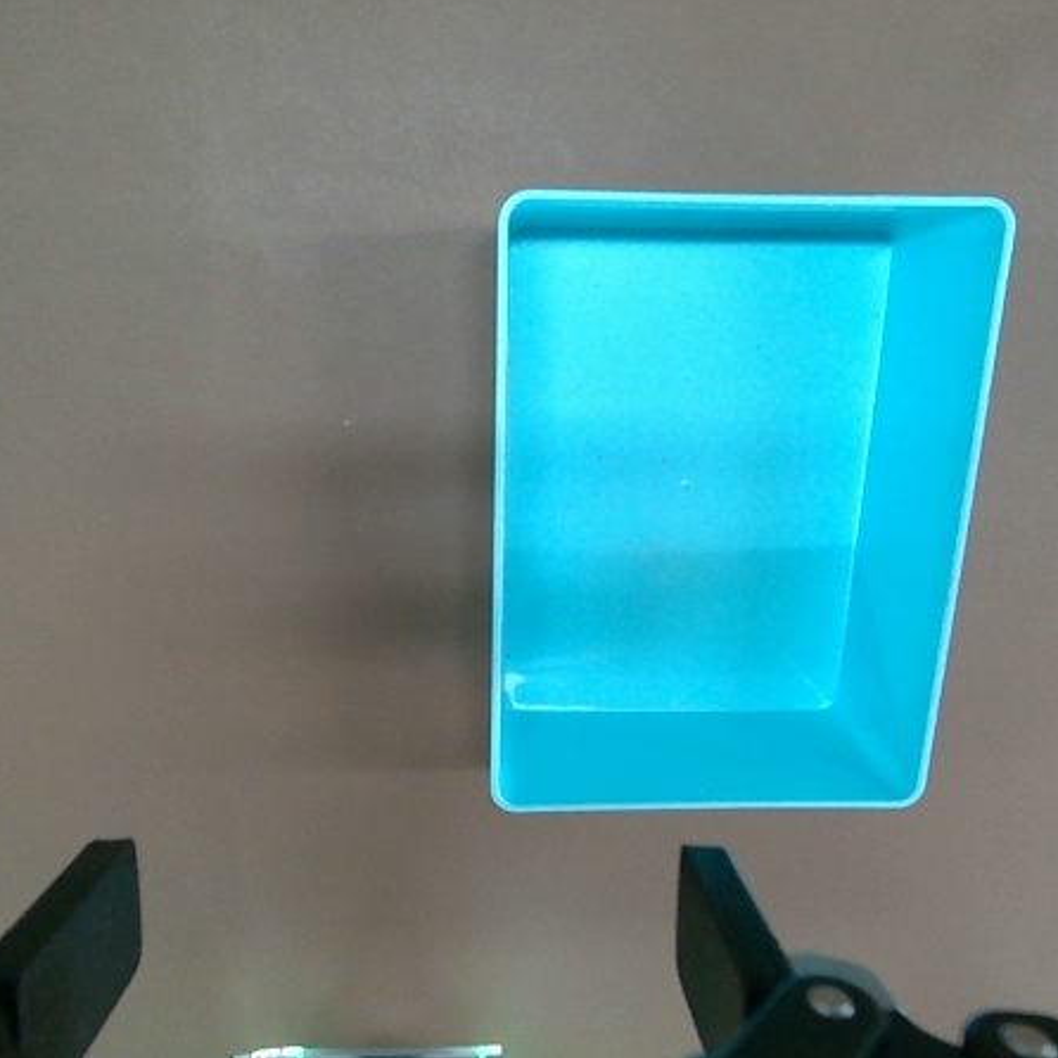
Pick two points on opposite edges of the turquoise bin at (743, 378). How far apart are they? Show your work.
Physical span ≈ 25.6 cm
Edge pixels: (497, 499), (971, 507)
Span in the image = √((971 - 497)² + (507 - 499)²) = 474 px
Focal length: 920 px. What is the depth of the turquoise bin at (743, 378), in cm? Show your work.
Distance = focal length · physical span / span in the image = 920 · 25.6 / 474 = 49.7 cm
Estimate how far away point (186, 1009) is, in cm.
65.1
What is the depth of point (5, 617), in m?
0.57
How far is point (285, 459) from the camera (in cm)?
54.6
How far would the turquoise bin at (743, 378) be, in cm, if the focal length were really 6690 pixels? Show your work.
Distance = focal length · physical span / span in the image = 6690 · 25.6 / 474 = 361.3 cm
